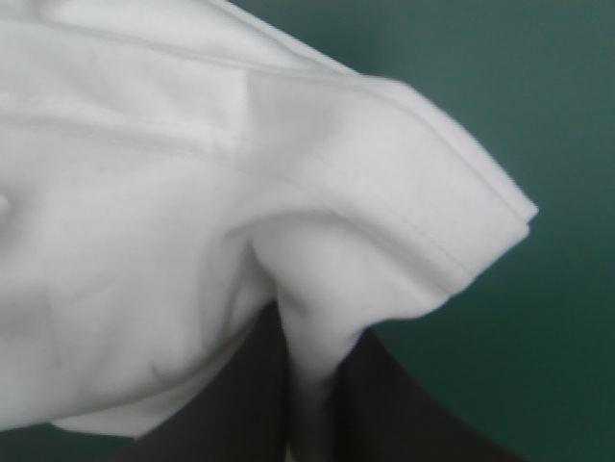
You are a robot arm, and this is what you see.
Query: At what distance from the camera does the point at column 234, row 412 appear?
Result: 7.1 centimetres
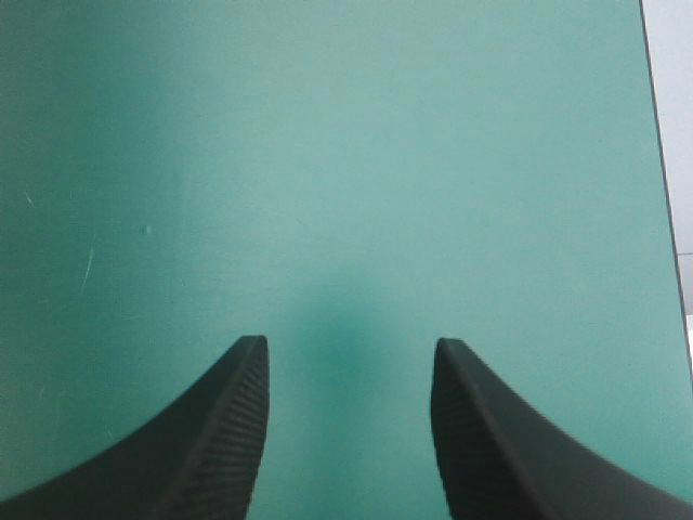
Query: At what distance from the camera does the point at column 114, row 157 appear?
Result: 34.1 centimetres
